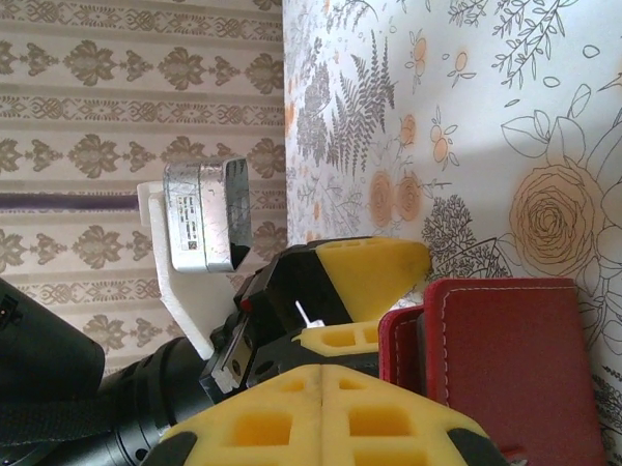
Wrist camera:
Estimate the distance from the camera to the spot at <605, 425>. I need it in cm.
12.1

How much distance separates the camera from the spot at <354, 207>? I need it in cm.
33.3

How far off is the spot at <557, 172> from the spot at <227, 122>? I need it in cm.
60.0

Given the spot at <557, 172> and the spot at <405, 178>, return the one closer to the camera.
spot at <557, 172>

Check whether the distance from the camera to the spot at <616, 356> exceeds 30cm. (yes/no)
No

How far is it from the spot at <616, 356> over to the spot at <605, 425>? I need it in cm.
2.2

